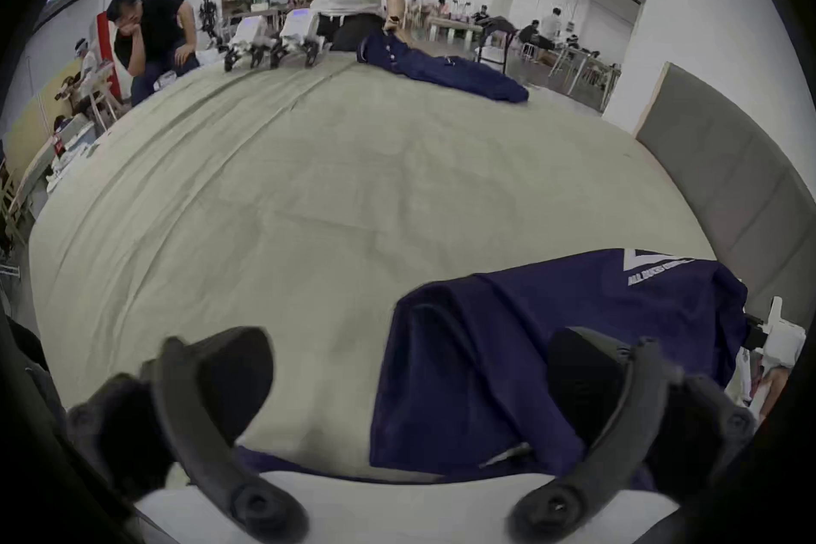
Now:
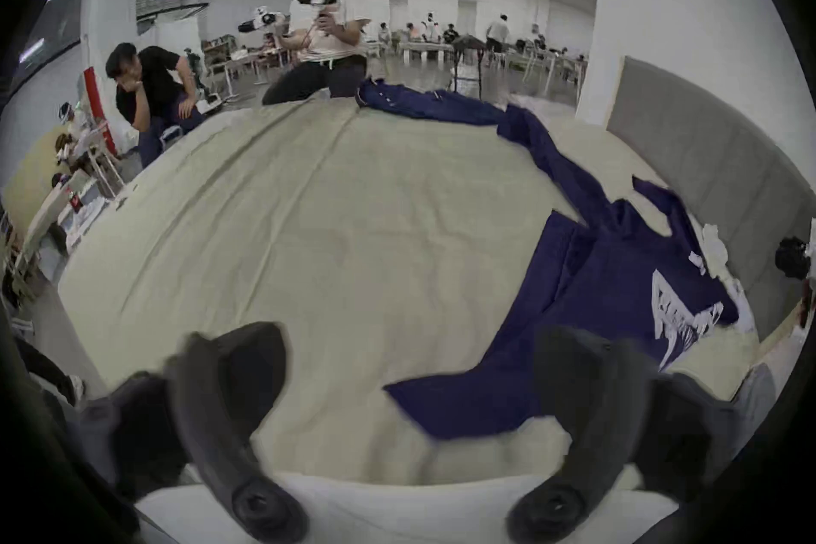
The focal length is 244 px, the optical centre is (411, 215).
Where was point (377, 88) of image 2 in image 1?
[384, 41]
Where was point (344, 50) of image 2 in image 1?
[360, 6]
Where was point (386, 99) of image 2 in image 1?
[390, 56]
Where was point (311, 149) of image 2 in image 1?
[276, 100]
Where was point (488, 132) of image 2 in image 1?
[499, 108]
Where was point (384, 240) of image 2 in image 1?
[308, 237]
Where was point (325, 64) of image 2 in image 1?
[336, 19]
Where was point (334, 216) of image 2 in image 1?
[258, 189]
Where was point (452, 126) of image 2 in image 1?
[459, 95]
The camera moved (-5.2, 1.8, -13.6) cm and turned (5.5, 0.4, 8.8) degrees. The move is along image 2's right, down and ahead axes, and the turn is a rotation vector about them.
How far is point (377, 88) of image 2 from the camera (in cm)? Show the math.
Match in image 1: (384, 41)
Lens distortion: too large to triangulate
Depth ≈ 78.6 cm
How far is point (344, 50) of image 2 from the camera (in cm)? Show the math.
Match in image 1: (360, 6)
Lens distortion: too large to triangulate
Depth ≈ 103.0 cm
